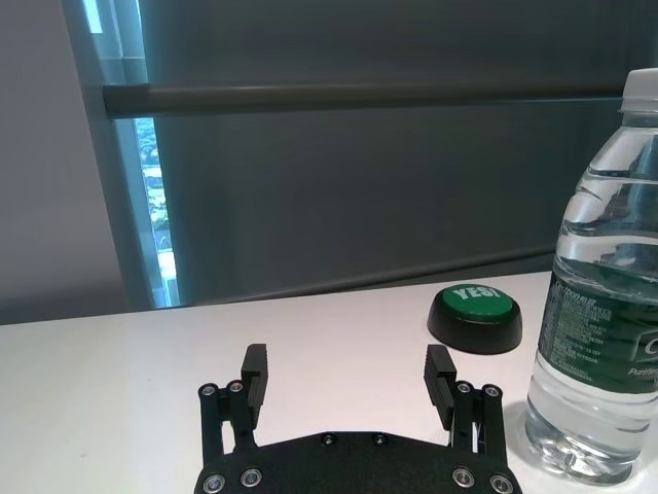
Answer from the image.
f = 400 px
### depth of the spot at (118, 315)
41.8 centimeters.

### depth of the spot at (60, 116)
38.9 centimeters.

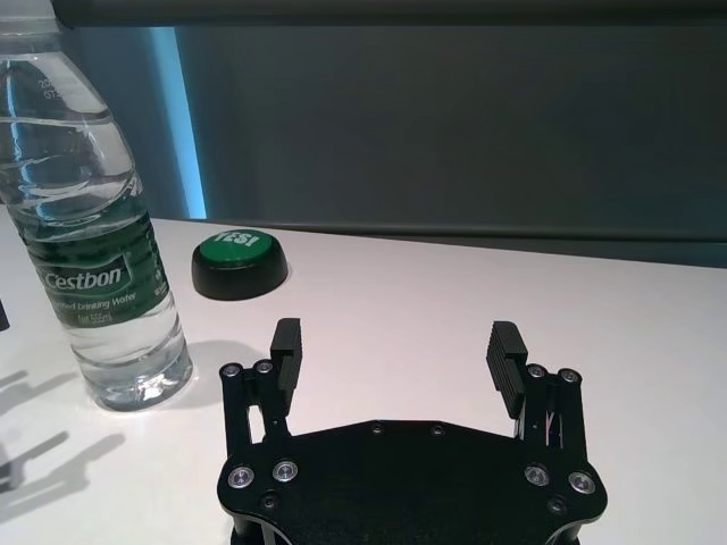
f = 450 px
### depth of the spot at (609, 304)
36.6 centimeters.

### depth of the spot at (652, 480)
23.0 centimeters.

